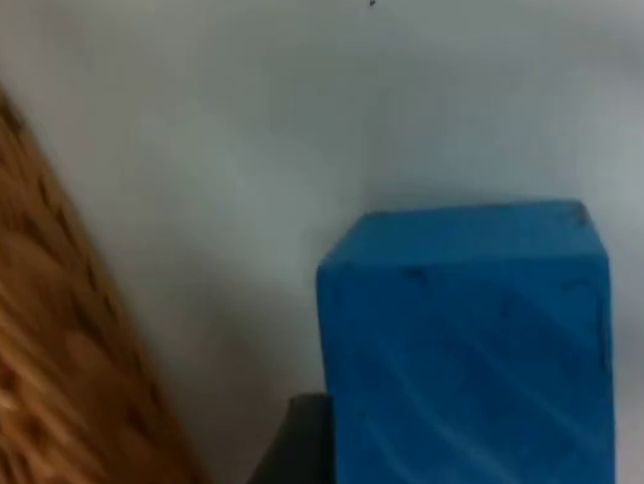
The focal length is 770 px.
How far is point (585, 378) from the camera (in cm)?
12.3
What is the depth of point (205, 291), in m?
0.190
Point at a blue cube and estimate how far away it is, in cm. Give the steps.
Position in the image: (467, 356)
Edge pixels: (325, 368), (612, 359)
Span in the image = √((612 - 325)² + (368 - 359)²) = 287 px
Physical span ≈ 4.6 cm
Depth = focal length × physical span / span in the image = 770 × 4.6 / 287 = 12.3 cm
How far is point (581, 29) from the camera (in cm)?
15.6
